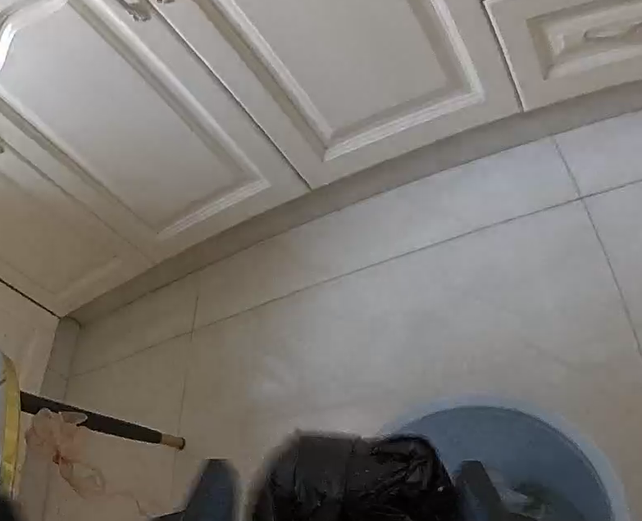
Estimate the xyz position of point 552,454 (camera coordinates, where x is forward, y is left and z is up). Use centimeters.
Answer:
(36.6, -19.3, -15.5)

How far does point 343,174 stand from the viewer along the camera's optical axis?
0.849 meters

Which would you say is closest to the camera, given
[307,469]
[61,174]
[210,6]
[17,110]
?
[307,469]

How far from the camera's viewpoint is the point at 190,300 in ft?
3.367

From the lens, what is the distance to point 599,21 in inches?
23.11

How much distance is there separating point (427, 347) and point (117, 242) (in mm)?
651

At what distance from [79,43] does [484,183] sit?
665 millimetres

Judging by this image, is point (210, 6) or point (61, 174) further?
point (61, 174)

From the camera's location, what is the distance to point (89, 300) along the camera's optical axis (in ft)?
3.665

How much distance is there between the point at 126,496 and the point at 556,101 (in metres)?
0.991

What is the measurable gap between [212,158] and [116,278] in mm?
417

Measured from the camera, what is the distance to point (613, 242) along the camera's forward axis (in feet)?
2.030

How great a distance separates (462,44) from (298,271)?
47.6 centimetres

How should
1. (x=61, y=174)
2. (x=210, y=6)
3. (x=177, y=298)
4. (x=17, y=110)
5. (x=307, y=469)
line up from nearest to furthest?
(x=307, y=469)
(x=210, y=6)
(x=17, y=110)
(x=61, y=174)
(x=177, y=298)

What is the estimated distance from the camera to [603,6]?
1.859 ft

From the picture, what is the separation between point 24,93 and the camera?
26.92 inches

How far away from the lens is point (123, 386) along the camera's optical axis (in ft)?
3.235

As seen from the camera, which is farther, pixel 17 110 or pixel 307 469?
pixel 17 110

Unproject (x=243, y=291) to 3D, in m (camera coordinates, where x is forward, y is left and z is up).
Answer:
(0.948, 0.145, -0.056)

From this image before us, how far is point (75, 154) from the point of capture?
790mm

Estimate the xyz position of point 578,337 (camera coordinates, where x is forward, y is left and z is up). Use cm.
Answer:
(57.0, -32.1, -8.7)

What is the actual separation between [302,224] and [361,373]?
356 millimetres
